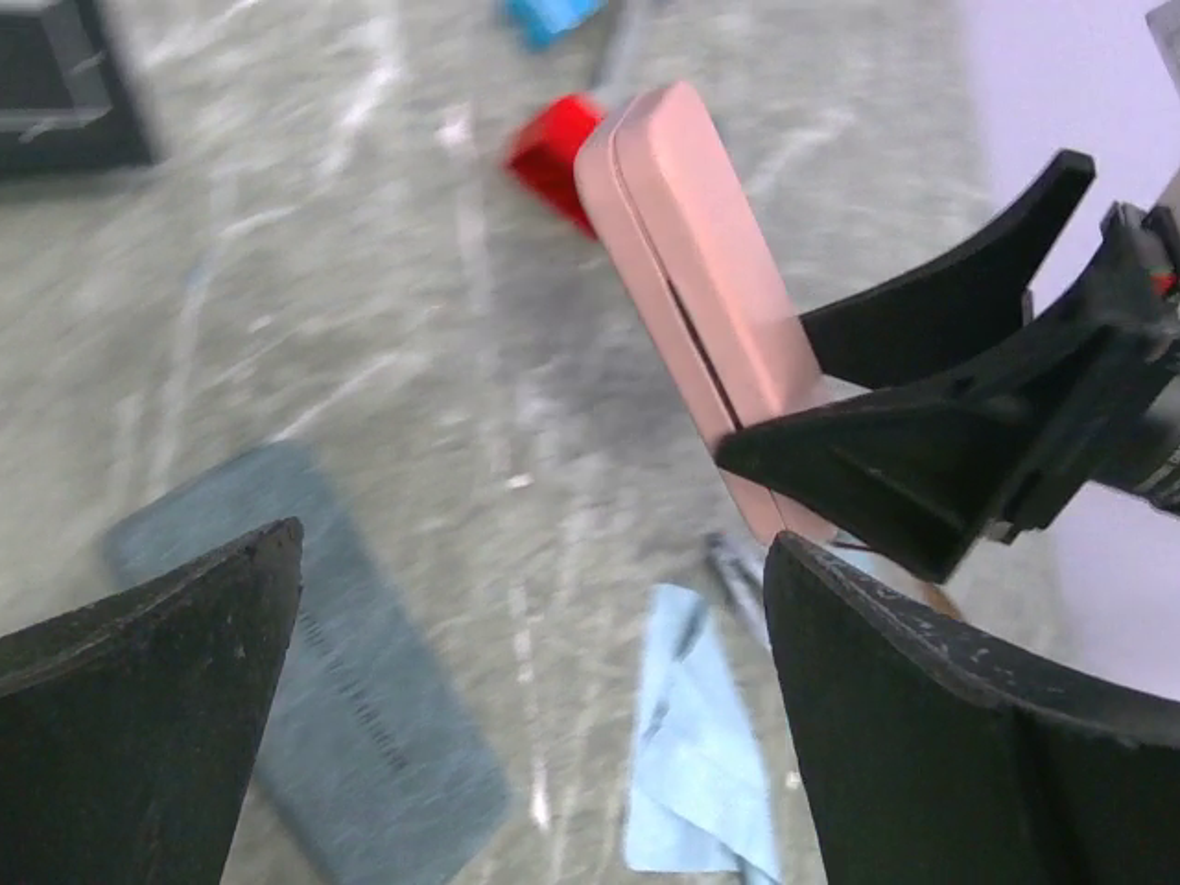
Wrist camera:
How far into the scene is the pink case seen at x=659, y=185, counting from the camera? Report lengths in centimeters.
Roughly 22.8 cm from the viewpoint.

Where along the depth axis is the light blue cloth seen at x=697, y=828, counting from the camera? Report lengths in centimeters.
That's 39.4 cm.

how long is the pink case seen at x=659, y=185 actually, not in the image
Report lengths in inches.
Approximately 4.1 in.

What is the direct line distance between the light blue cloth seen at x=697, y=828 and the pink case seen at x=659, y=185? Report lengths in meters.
0.315 m or so.

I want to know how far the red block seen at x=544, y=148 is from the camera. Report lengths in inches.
14.2 in, roughly.

